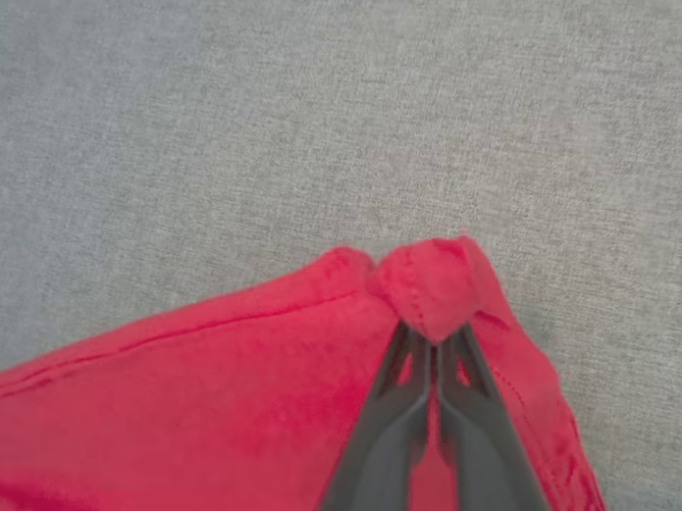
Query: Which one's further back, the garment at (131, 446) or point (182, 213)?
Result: Point (182, 213).
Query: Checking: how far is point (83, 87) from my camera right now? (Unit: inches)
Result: 10.3 in.
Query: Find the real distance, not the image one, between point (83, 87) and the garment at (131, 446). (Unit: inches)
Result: 7.1 in.
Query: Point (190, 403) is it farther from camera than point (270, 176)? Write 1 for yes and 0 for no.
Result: 0
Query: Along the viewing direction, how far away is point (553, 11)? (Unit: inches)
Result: 7.2 in.
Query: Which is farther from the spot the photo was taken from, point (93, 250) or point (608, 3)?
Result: Point (93, 250).
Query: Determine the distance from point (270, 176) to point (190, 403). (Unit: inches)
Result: 3.7 in.
